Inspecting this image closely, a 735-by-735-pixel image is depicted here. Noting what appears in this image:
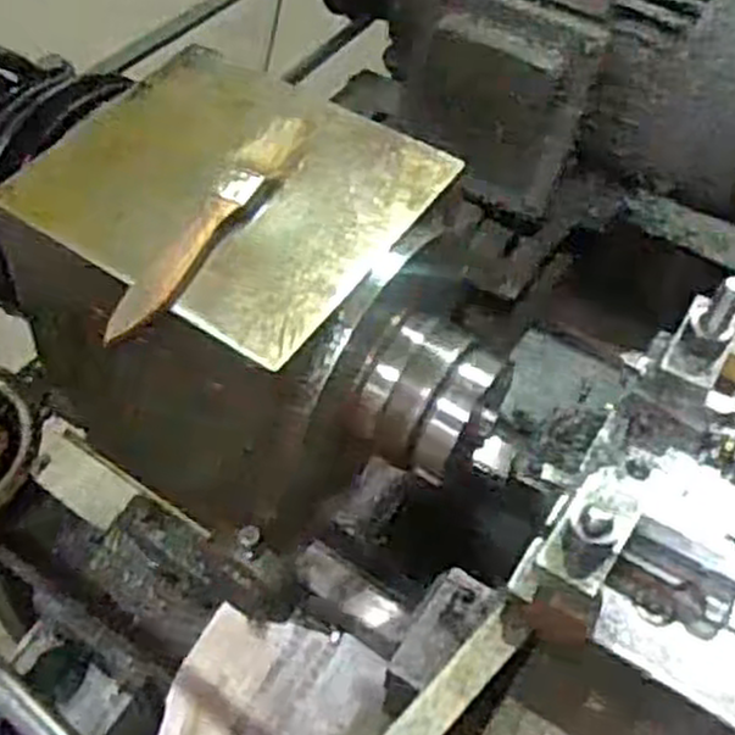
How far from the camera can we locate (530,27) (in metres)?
0.59

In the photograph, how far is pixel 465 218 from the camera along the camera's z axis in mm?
706

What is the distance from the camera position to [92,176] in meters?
0.48

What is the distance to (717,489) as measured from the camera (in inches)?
18.86

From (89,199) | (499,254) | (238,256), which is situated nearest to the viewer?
(238,256)

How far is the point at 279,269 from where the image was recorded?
16.43 inches

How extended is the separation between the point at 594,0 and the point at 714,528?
0.35 m

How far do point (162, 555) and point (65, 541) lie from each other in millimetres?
70

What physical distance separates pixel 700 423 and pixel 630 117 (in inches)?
9.66

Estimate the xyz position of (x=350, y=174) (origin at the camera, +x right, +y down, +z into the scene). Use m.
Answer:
(-0.008, -0.092, 0.453)

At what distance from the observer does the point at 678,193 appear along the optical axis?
66.0 centimetres

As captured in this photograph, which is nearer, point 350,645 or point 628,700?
point 628,700

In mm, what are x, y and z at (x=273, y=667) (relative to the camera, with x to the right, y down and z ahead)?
(-58, 180, 589)

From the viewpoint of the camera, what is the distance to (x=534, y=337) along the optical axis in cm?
105.0

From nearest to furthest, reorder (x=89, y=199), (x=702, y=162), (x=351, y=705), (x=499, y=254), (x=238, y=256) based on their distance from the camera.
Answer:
(x=238, y=256) → (x=89, y=199) → (x=351, y=705) → (x=702, y=162) → (x=499, y=254)

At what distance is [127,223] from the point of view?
1.615 feet

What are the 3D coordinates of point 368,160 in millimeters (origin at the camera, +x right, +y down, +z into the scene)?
(0, -101, 460)

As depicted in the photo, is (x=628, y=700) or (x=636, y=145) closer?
(x=628, y=700)

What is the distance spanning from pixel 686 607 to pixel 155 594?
0.35 metres

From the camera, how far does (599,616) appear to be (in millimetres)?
428

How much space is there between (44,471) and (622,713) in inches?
15.35

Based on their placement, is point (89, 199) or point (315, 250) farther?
point (89, 199)

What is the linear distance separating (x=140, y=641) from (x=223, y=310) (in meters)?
0.34
